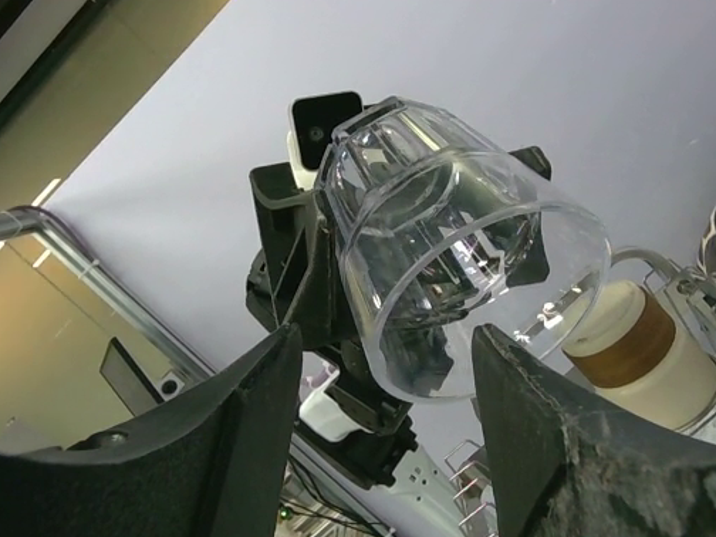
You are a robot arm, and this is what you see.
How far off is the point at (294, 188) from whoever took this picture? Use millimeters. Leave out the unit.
262
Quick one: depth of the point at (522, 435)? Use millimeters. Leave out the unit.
88
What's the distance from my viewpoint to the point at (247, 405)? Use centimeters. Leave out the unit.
9
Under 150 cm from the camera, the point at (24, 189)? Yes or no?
no
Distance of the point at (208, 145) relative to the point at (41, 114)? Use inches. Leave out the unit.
78
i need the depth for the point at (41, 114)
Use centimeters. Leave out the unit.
244
